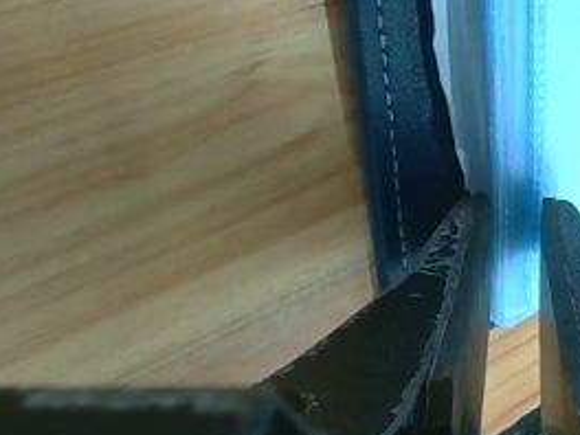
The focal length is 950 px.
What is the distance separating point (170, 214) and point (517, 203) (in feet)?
0.168

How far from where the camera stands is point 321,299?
149mm

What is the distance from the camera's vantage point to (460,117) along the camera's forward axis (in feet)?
0.451

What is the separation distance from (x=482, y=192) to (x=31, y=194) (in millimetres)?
62

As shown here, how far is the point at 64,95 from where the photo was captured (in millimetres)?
118

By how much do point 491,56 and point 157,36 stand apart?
4.4 centimetres

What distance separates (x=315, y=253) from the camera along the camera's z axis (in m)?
0.144

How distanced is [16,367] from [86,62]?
4.1cm

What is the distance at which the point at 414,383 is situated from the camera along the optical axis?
8.0 centimetres

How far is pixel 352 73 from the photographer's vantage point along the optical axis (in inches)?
5.18

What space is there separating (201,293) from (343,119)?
0.031 meters

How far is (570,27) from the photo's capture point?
0.132m

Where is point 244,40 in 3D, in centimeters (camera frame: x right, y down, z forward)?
(-0.5, -2.2, 12.3)

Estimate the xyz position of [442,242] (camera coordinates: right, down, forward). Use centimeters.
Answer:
(1.9, 0.3, 12.0)

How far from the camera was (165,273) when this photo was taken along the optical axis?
135 millimetres

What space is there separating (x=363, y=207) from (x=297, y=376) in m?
0.061

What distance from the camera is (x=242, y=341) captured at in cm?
14.6

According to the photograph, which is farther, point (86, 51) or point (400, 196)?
point (400, 196)

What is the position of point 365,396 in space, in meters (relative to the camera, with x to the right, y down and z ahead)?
(0.006, 0.014, 0.078)
